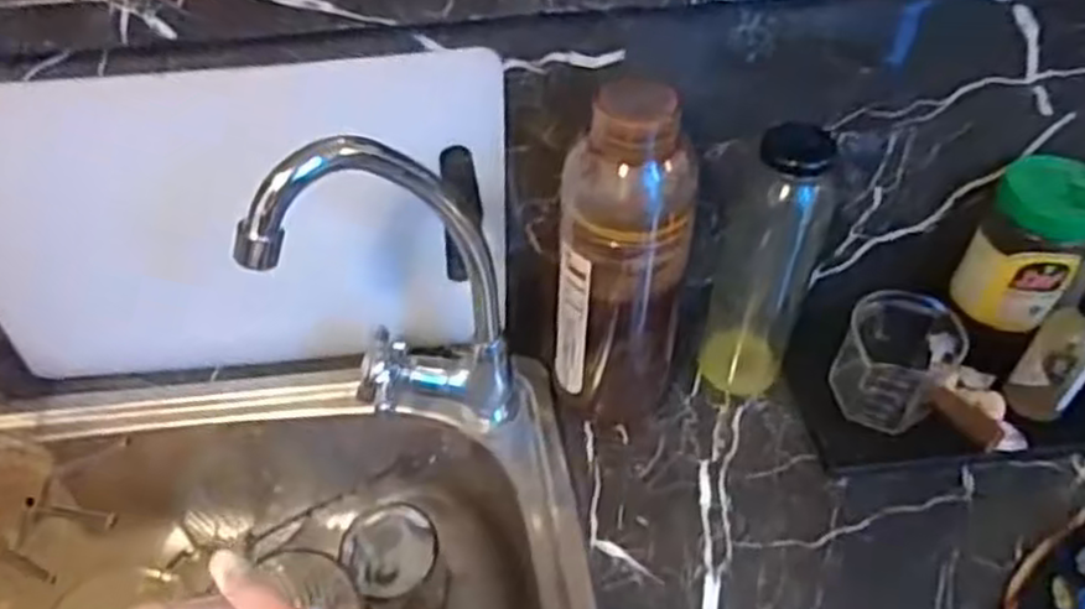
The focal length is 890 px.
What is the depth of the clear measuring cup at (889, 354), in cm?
58.8
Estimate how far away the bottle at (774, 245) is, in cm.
56.8
